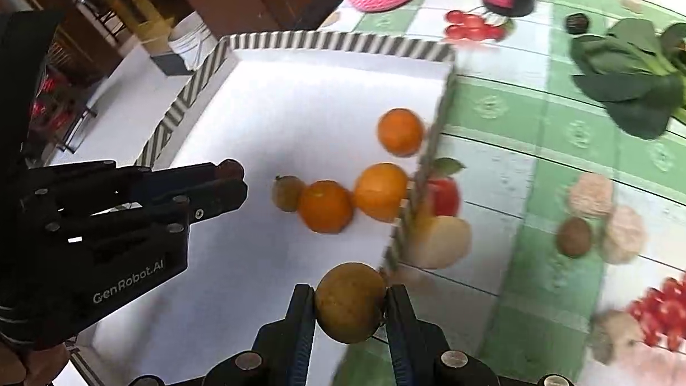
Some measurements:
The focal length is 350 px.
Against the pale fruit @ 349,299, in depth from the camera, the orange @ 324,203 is farther.
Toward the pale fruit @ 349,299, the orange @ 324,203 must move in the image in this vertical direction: down.
